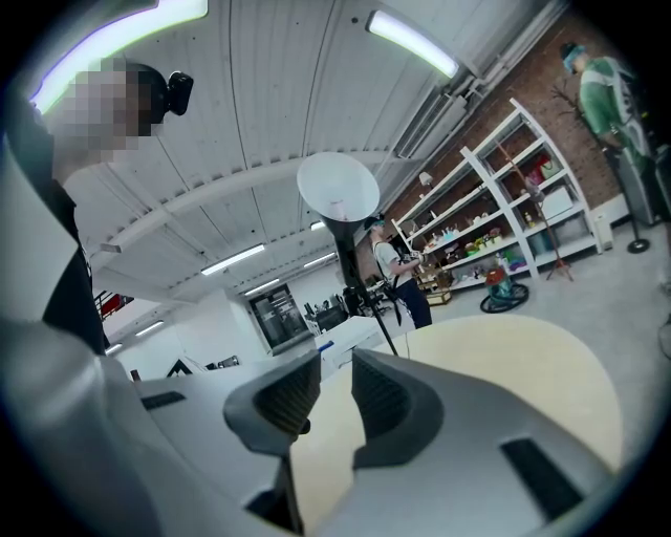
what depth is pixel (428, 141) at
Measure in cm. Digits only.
193.4

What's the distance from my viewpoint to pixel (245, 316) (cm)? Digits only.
436.6

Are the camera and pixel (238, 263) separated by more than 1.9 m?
yes

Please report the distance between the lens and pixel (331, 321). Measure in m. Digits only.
2.570

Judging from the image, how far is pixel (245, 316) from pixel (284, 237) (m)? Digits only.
2.819

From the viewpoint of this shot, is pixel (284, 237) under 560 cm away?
yes

